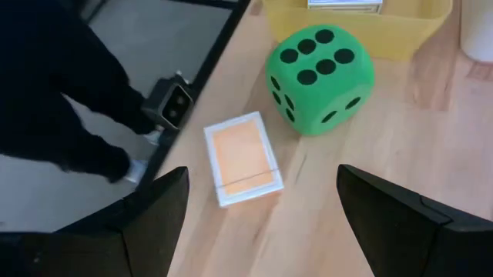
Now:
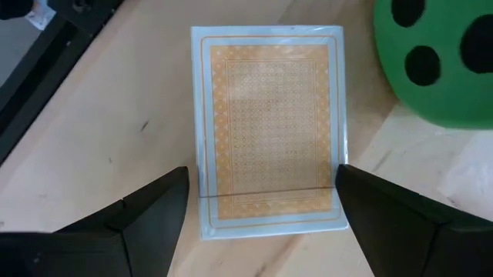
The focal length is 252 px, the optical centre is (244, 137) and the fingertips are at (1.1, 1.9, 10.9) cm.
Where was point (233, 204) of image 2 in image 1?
[231, 187]
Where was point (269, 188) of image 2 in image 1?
[244, 177]
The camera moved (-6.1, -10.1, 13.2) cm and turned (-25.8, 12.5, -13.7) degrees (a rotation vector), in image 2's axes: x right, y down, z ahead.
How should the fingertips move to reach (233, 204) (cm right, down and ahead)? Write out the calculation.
Match in image 1: (231, 187)
Lens distortion: small
With the camera's turn undone = (231, 187) rotated by (25.8, -12.5, 13.7) degrees = (175, 60)
Disparity in y = 60 − 204 = -144 px
Pixels from centre = 60 − 137 = -77 px
Depth = (focal length × move down − pixels from centre × move ahead) ÷ disparity = (252 × (-10.1) − (-77) × 13.2) ÷ (-144) = (-2545.2 − (-1016.4)) ÷ (-144) = -1528.8 ÷ (-144) = 10.6 cm
Right of the camera = (x − centre x) × depth ÷ focal length = (233 − 244) × 10.6 ÷ 252 = -0.5 cm
Down from the camera = (y − centre y) × depth ÷ focal length = (204 − 137) × 10.6 ÷ 252 = 2.8 cm
From the fingertips = (right, down, depth) − fingertips = (-0.5, 2.8, 10.6) − (1.1, 1.9, 10.9) = (-1.6, 0.9, -0.3) cm
Would closing now pinch that exact spot? yes
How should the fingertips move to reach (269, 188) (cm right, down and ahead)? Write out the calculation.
Match in image 1: (244, 177)
Lens distortion: small
With the camera's turn undone = (244, 177) rotated by (25.8, -12.5, 13.7) degrees = (191, 53)
Disparity in y = 53 − 188 = -135 px
Pixels from centre = 53 − 137 = -84 px
Depth = (focal length × move down − pixels from centre × move ahead) ÷ disparity = (252 × (-10.1) − (-84) × 13.2) ÷ (-135) = (-2545.2 − (-1108.8)) ÷ (-135) = -1436.4 ÷ (-135) = 10.6 cm
Right of the camera = (x − centre x) × depth ÷ focal length = (269 − 244) × 10.6 ÷ 252 = 1.1 cm
Down from the camera = (y − centre y) × depth ÷ focal length = (188 − 137) × 10.6 ÷ 252 = 2.1 cm
From the fingertips = (right, down, depth) − fingertips = (1.1, 2.1, 10.6) − (1.1, 1.9, 10.9) = (0.0, 0.2, -0.3) cm
Would closing now pinch that exact spot? yes
